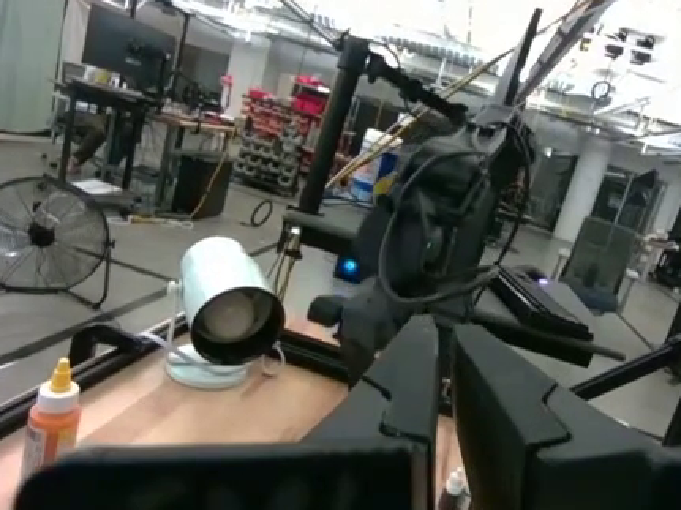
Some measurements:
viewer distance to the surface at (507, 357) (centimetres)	8.0
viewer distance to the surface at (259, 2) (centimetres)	513.5
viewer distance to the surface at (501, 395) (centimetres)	6.9
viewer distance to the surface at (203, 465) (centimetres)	3.5
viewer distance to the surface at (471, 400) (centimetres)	8.1
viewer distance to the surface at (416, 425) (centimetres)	6.1
